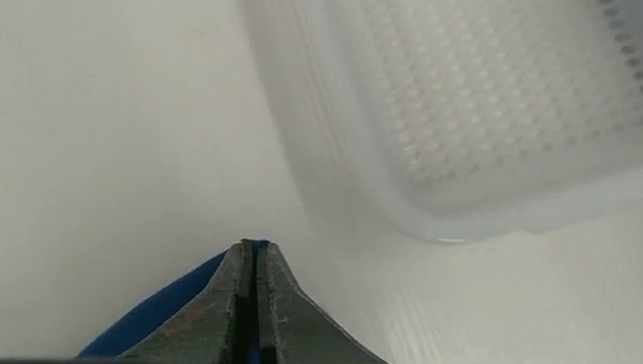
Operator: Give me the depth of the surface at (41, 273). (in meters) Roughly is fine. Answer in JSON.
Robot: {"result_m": 0.33}
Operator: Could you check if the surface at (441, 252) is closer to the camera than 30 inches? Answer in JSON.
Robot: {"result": true}
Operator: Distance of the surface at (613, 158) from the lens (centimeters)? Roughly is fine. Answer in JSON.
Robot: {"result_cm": 37}
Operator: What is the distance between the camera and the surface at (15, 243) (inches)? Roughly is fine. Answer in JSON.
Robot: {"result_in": 13}
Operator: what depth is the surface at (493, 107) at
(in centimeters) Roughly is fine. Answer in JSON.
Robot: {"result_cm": 38}
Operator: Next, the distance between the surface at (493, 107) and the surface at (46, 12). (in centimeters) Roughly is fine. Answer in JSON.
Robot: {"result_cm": 32}
